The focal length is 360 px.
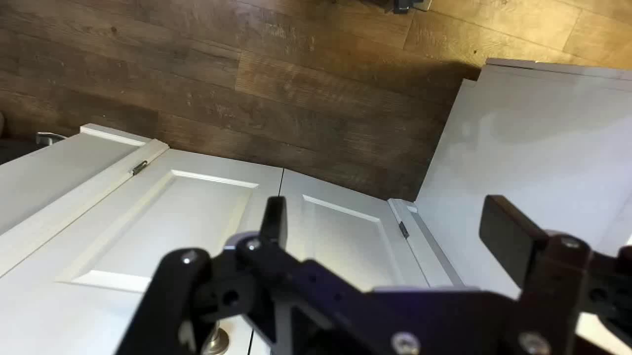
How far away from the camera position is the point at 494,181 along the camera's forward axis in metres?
1.046

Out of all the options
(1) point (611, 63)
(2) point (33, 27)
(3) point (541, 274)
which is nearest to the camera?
(3) point (541, 274)

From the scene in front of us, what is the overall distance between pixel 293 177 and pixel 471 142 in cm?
65.9

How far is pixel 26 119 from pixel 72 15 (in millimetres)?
447

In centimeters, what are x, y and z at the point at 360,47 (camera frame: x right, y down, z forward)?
(15.5, -48.7, 134.5)

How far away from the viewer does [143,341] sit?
0.256ft

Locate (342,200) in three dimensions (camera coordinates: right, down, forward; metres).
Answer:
(0.094, 0.085, 1.382)

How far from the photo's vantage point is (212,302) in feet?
0.364

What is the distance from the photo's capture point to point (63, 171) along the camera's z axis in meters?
1.033

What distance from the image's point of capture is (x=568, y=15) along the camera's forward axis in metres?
1.330

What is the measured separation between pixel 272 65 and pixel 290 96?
5.17 inches

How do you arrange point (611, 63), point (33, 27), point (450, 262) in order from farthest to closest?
1. point (611, 63)
2. point (33, 27)
3. point (450, 262)

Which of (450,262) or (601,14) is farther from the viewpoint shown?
(601,14)

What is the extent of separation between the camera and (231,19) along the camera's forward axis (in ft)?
4.258

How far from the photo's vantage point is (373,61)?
1364mm

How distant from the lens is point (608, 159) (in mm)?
705

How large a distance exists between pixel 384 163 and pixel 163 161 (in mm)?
858

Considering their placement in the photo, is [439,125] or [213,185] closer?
[213,185]

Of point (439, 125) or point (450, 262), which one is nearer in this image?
point (450, 262)

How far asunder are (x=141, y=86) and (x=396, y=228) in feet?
3.560

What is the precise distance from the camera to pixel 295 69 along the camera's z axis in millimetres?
1364

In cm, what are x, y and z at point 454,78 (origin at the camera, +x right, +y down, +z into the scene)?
(52.2, -38.7, 139.5)

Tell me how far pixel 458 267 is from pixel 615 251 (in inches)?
19.67
